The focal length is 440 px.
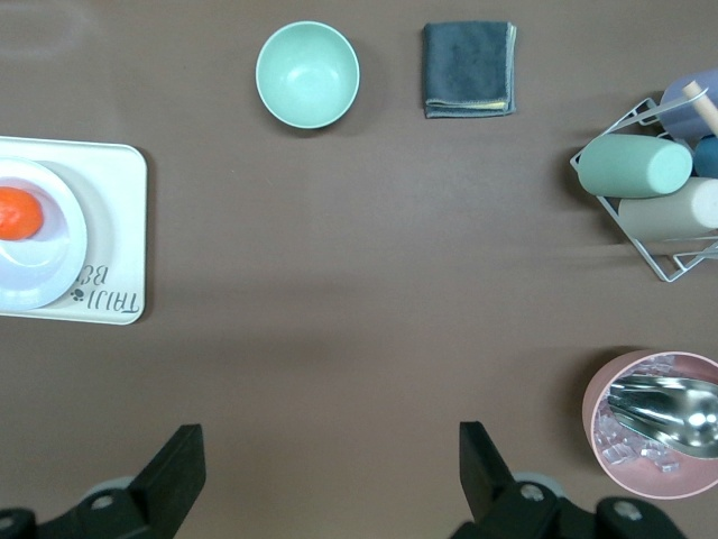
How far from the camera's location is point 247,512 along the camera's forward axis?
2.245 ft

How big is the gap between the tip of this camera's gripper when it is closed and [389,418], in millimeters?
524

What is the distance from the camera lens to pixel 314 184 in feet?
2.056

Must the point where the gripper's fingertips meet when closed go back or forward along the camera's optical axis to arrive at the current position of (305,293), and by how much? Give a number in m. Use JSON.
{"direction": "forward", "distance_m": 0.480}

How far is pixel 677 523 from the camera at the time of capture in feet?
2.150

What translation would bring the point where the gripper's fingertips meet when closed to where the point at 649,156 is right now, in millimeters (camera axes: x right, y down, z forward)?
(319, -183, 297)

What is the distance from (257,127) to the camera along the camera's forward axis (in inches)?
24.47

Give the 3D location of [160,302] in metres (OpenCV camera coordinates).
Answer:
(-0.304, 0.047, 0.654)

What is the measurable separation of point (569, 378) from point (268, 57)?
0.625m

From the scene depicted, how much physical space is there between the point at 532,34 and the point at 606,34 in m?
0.100

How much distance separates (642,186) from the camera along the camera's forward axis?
1.565 feet

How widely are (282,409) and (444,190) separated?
40.8 centimetres

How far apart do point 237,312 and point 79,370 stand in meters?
0.270

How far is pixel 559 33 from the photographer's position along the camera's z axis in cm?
59.1

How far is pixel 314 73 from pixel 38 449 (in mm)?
722

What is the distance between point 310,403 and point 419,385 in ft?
0.549

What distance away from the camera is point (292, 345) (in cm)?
65.3

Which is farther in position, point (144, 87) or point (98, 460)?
point (98, 460)

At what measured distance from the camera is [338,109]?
1.952 feet

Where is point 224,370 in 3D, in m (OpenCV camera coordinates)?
(-0.209, 0.150, 0.661)

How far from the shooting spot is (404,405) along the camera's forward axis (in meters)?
0.656

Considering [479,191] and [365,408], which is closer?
[479,191]

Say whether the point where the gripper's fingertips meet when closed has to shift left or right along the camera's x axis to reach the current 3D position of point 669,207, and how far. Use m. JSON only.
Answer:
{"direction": "right", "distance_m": 0.357}

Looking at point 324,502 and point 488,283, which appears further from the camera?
point 324,502

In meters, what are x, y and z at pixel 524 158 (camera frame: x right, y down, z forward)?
(0.230, -0.159, 0.611)
